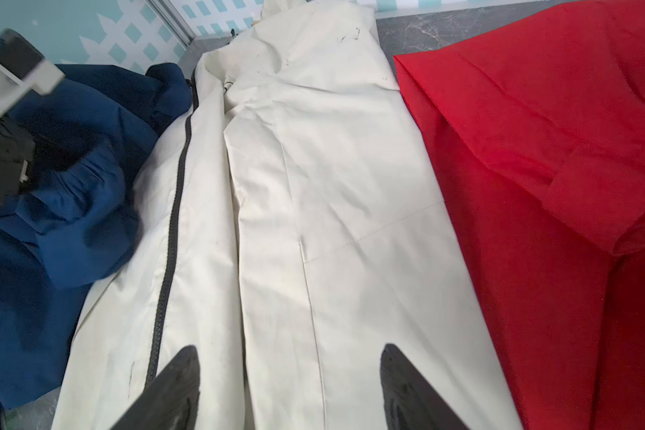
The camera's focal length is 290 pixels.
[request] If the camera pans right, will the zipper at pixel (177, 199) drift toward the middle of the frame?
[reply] No
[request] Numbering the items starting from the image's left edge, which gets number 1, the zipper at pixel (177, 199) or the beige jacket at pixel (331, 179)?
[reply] The zipper
